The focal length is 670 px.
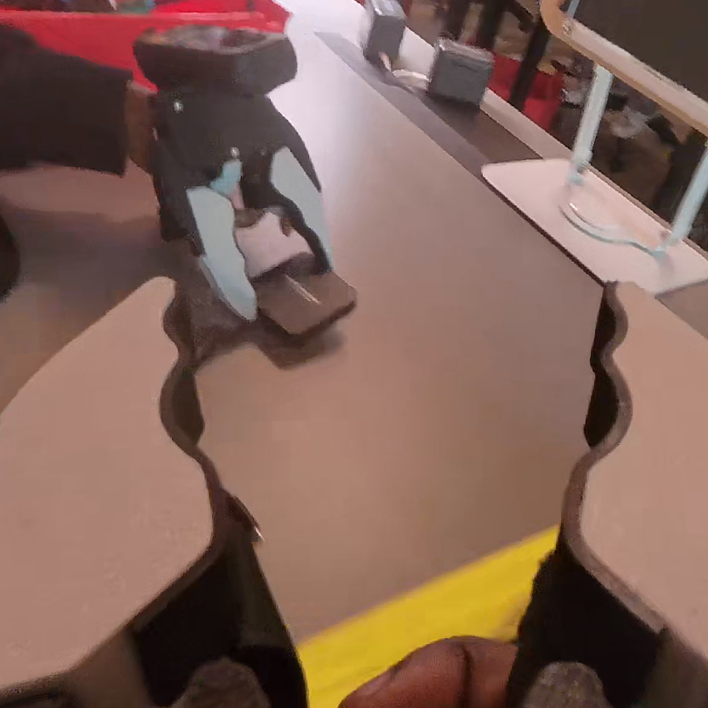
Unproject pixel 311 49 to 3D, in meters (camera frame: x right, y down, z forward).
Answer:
(-0.051, -0.394, 0.847)

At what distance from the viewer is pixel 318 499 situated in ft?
1.224

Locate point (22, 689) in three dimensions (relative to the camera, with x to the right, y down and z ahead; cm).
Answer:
(-2.9, 3.0, 6.3)

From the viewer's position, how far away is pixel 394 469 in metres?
0.398

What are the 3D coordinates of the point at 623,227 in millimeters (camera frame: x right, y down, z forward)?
(287, -135, 681)

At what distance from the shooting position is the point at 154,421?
9.1 cm

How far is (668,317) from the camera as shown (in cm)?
10.9

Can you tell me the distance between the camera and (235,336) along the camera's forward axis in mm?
448

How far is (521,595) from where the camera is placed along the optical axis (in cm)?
25.9

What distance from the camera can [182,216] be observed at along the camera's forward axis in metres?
0.411

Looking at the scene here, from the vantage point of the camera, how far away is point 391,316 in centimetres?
50.1

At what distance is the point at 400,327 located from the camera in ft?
1.618
